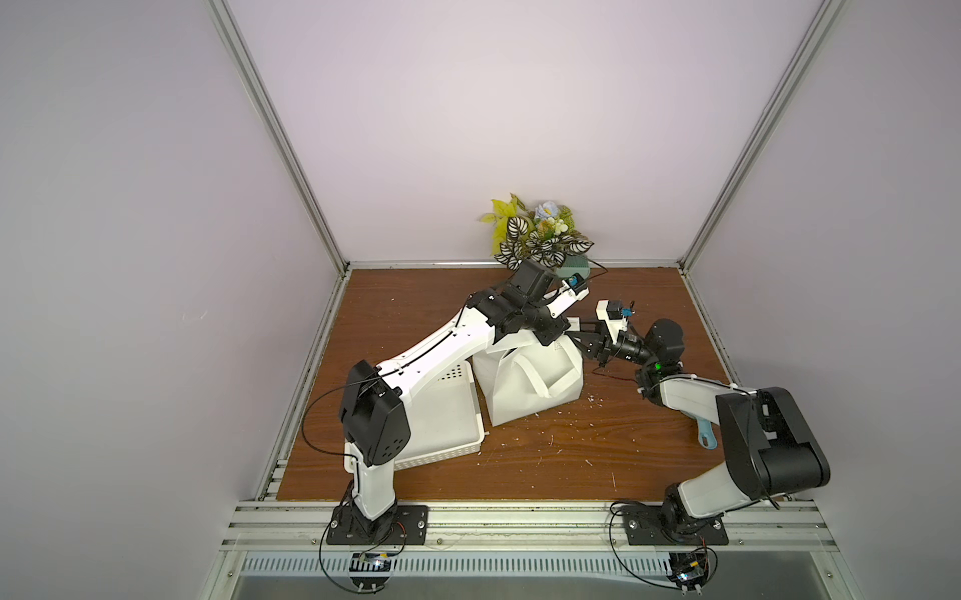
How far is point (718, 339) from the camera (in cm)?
110.0
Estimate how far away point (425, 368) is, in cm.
49.7
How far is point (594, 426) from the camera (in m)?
0.882
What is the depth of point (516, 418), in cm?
87.6
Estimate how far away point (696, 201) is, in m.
1.070
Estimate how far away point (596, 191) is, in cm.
106.3
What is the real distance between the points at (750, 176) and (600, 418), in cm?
75.4
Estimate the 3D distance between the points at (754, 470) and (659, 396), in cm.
23.7
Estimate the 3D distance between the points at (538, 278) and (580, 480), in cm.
49.6
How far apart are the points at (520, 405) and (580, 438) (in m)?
0.170
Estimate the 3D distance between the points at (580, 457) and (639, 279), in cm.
62.9
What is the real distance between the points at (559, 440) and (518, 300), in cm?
42.5
